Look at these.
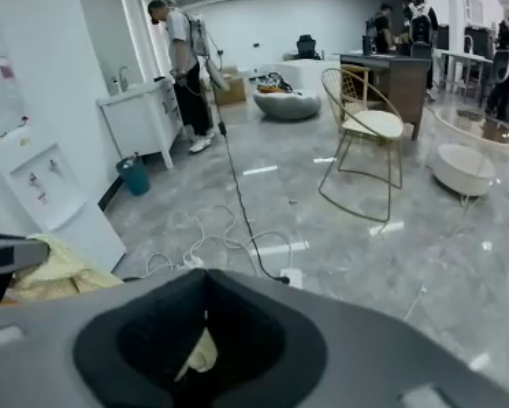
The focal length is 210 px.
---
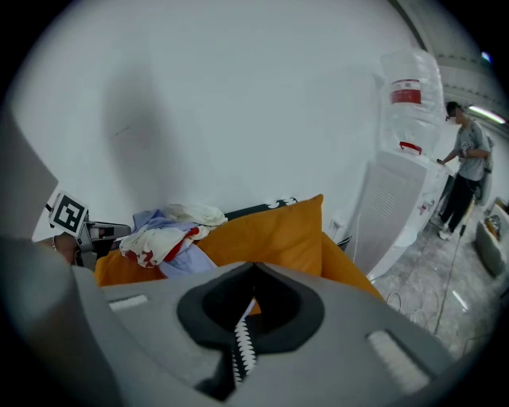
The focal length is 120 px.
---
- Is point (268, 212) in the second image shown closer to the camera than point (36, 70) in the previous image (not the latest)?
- Yes.
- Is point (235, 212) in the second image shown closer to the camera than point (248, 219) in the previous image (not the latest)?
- Yes.
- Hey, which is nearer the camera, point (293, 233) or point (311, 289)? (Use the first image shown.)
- Point (311, 289).
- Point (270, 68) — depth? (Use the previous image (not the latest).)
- Approximately 457.9 cm.
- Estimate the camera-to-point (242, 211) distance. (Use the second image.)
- Approximately 42.2 cm.
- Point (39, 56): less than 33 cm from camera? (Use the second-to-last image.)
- No.
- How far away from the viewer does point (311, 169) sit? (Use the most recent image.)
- Approximately 43.0 cm.
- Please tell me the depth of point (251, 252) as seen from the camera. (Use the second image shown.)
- Approximately 26.6 cm.
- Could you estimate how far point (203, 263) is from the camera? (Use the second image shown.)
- Approximately 24.2 cm.
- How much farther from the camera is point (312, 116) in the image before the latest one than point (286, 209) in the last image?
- 208.7 cm.
